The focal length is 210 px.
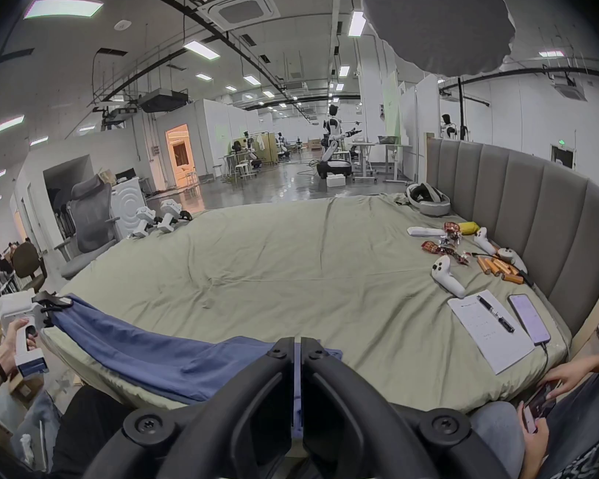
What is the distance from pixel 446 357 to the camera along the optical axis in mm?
272

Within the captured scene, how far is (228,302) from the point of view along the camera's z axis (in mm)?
474

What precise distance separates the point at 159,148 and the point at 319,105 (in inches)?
237.02

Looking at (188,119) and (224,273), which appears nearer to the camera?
(224,273)

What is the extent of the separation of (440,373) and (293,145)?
7437mm

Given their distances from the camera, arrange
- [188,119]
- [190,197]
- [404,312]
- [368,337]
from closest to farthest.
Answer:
[368,337] → [404,312] → [190,197] → [188,119]

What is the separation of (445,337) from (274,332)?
341mm

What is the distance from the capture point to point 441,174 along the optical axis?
0.894 meters

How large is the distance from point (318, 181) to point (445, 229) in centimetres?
367.1

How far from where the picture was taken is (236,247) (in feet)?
2.457

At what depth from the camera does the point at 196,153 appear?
6511mm

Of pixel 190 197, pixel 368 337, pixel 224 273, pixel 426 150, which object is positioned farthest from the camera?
pixel 190 197

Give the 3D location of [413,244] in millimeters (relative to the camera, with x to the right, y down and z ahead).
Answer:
(379, 12, 634)

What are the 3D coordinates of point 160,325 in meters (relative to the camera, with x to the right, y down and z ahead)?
(-0.341, 0.204, 0.409)

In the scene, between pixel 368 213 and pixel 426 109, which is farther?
pixel 426 109

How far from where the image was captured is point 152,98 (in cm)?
450.5

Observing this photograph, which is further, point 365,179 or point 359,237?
point 365,179

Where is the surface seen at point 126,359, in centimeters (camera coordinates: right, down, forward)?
(-37.7, 25.2, 29.6)

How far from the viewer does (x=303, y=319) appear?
1.347 feet

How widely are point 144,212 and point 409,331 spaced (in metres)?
1.429

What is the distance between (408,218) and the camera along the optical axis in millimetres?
819

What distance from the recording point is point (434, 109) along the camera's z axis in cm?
200.1

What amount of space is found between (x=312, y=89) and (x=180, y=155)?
5.355m
